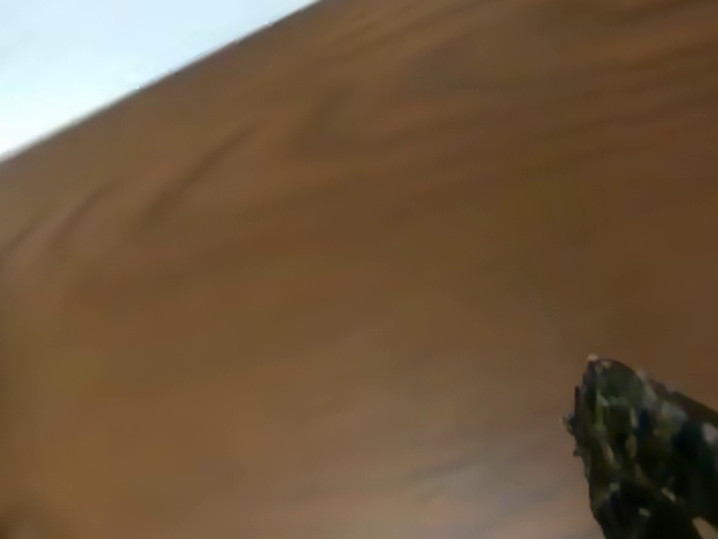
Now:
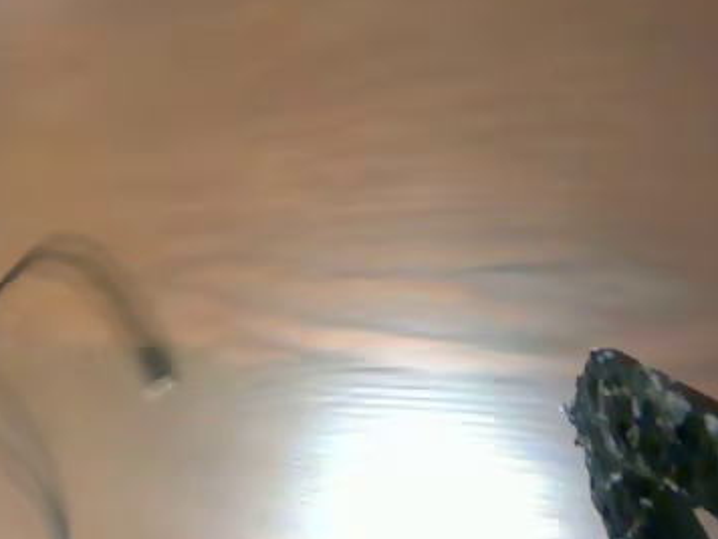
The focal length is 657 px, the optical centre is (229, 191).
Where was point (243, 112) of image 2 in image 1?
[215, 354]
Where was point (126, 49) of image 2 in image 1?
[122, 313]
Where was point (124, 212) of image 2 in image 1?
[131, 448]
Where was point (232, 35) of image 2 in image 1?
[201, 295]
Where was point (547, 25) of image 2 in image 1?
[418, 269]
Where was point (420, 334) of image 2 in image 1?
[378, 525]
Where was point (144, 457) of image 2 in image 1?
out of view
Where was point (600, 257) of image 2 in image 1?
[494, 441]
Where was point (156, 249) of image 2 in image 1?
[160, 477]
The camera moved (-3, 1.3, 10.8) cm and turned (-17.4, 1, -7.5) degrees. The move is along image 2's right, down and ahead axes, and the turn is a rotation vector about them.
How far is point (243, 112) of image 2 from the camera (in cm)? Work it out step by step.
Same point in image 1: (215, 354)
Lens distortion: small
Without the rotation = (215, 354) rotated by (17.4, -1, 7.5) degrees = (196, 148)
Parallax in x = 196 - 243 = -47 px
Pixels from centre = 196 - 229 = -33 px
Depth = (focal length * move right - pixels from centre * move ahead) / parallax = (657 * (-3) - (-33) * 10.8) / (-47) = (-1971 - (-356.4)) / (-47) = -1614.6 / (-47) = 34.4 cm
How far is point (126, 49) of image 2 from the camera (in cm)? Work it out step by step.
Same point in image 1: (122, 313)
Lens distortion: small
Without the rotation = (122, 313) rotated by (17.4, -1, 7.5) degrees = (109, 97)
Parallax in y = 97 - 49 = 48 px
Pixels from centre = 97 - 191 = -94 px
Depth = (focal length * move down - pixels from centre * move ahead) / parallax = (657 * 1.3 - (-94) * 10.8) / 48 = (854.1 - (-1015.2)) / 48 = 1869.3 / 48 = 38.9 cm
